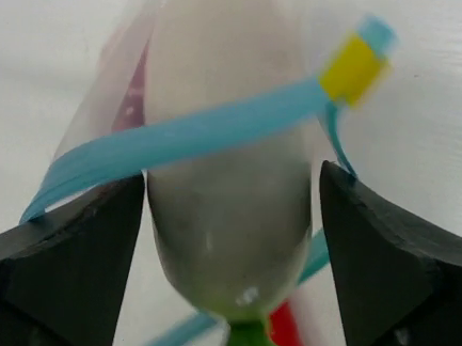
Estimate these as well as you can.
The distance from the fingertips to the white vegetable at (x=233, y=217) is 18 mm.
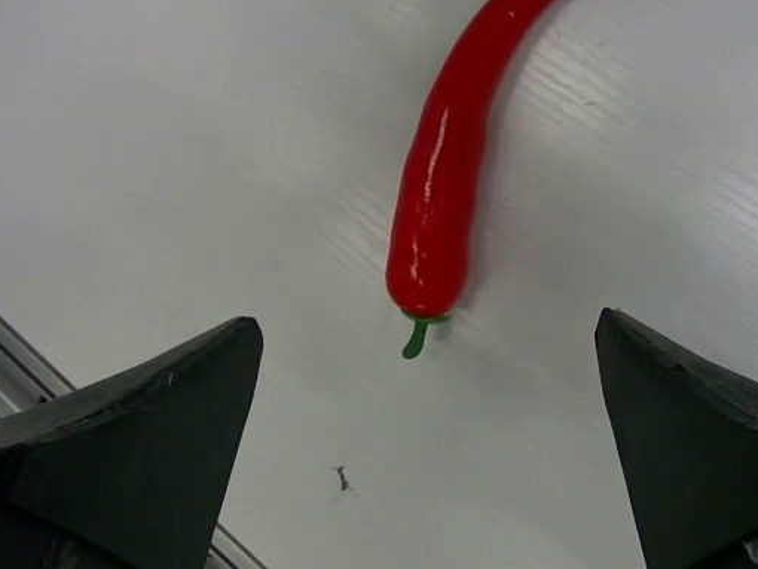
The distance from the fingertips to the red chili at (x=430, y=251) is 65 mm.
